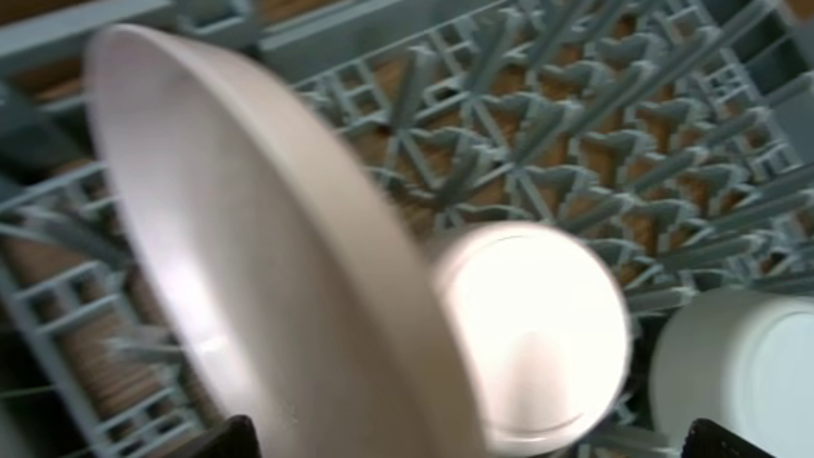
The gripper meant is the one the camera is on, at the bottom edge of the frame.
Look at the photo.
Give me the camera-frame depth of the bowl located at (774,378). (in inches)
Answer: approximately 9.3 in
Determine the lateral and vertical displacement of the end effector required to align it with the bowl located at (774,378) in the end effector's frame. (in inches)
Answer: right by 5.7 in and down by 3.1 in
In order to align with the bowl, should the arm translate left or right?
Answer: right
